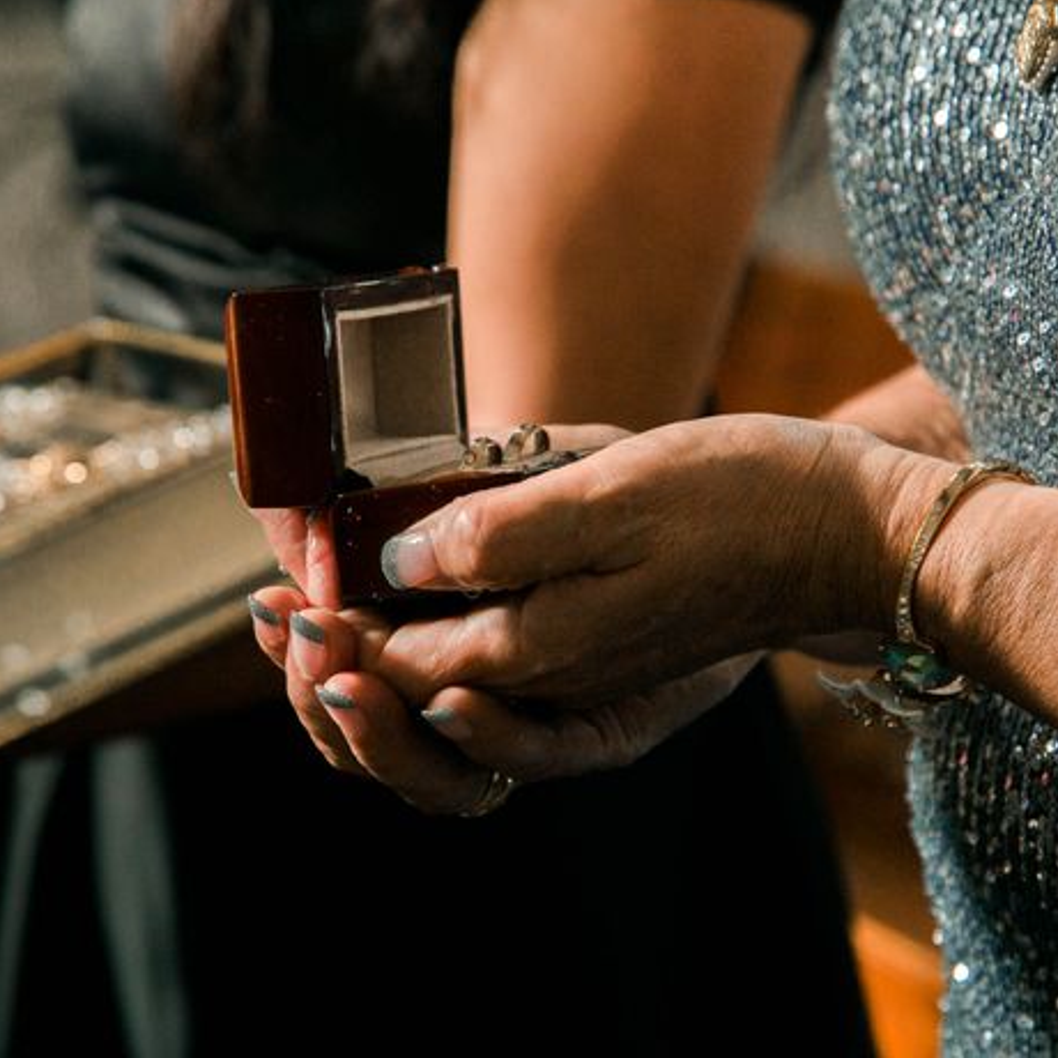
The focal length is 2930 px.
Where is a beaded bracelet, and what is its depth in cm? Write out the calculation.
Position in the image: (909, 649)
Opposite edges: (882, 721), (978, 461)
Size in the image = √((978 - 882)² + (721 - 461)²) = 277 px
Actual size ≈ 7.2 cm
Depth = focal length · actual size / size in the image = 2930 · 7.2 / 277 = 76.2 cm
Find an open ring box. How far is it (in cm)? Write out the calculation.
Position in the image: (359, 412)
Opposite edges: (300, 288), (401, 596)
Size in the image = √((401 - 300)² + (596 - 288)²) = 324 px
Actual size ≈ 7.9 cm
Depth = focal length · actual size / size in the image = 2930 · 7.9 / 324 = 71.4 cm
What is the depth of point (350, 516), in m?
0.725
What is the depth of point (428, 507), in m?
0.727
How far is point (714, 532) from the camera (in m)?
0.725
